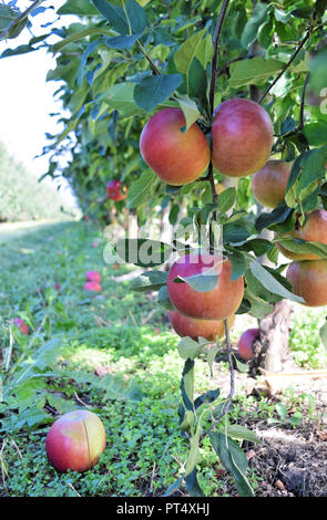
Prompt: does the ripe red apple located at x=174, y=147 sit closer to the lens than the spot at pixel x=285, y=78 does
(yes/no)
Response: Yes

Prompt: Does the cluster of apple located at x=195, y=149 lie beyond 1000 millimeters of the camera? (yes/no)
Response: No

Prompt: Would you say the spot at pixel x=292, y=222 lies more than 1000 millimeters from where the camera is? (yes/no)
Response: No

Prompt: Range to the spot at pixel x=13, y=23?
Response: 622 millimeters

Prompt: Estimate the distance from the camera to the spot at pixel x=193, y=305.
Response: 613 millimeters

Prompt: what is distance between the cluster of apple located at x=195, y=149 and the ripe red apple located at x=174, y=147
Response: 25 millimeters

